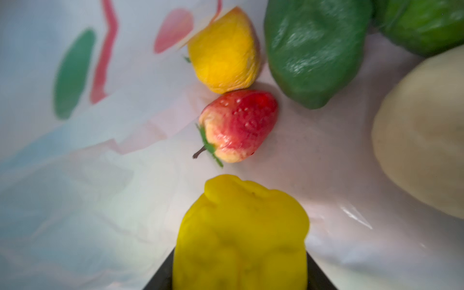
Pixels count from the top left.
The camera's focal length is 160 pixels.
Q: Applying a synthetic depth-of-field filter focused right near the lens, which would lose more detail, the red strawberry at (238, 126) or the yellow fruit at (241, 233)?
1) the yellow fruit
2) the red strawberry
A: 2)
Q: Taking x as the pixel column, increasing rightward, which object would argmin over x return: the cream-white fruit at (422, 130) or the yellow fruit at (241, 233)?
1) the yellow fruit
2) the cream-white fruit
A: 1)
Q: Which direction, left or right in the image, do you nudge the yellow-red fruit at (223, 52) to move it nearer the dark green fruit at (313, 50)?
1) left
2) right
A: 2)
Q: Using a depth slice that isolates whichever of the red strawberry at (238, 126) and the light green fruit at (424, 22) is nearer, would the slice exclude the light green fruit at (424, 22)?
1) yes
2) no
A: 2)
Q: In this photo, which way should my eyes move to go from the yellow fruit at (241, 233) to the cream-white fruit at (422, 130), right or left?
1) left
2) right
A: 2)
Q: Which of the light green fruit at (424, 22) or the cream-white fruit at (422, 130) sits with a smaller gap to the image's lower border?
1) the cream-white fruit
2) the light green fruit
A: 1)
